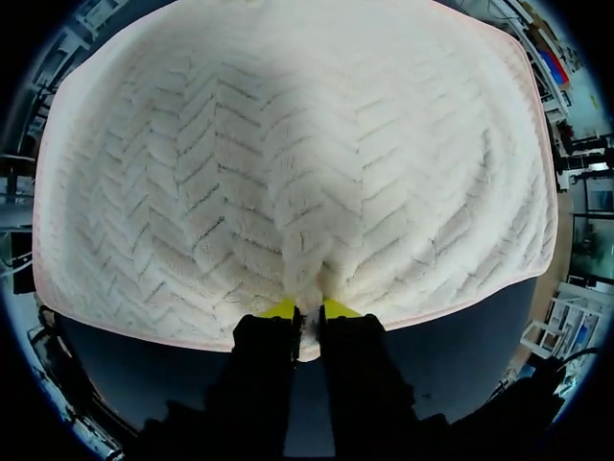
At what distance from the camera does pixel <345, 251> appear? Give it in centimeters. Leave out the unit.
10.9

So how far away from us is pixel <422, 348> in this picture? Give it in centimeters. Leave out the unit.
11.1

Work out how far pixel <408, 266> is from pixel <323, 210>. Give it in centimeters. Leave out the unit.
6.4

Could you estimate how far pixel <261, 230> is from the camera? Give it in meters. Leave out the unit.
0.108

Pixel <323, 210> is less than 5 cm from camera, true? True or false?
False

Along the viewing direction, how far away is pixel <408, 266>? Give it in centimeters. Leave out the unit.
11.4

